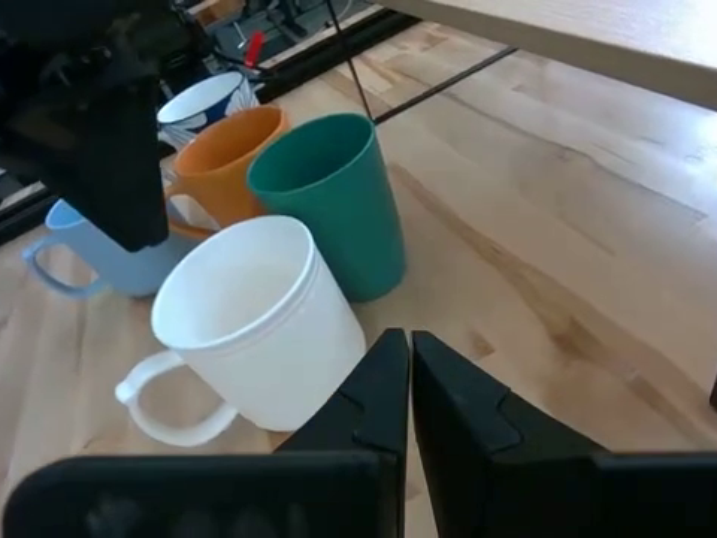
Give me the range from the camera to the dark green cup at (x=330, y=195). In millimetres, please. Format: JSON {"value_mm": 258}
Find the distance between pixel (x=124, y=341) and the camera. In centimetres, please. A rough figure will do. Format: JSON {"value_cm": 39}
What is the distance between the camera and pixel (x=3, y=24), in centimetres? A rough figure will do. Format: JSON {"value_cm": 16}
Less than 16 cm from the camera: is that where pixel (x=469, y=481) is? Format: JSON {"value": true}
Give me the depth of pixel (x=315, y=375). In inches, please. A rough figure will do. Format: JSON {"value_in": 10}
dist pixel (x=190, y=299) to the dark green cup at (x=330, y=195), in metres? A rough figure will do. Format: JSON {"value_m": 0.09}
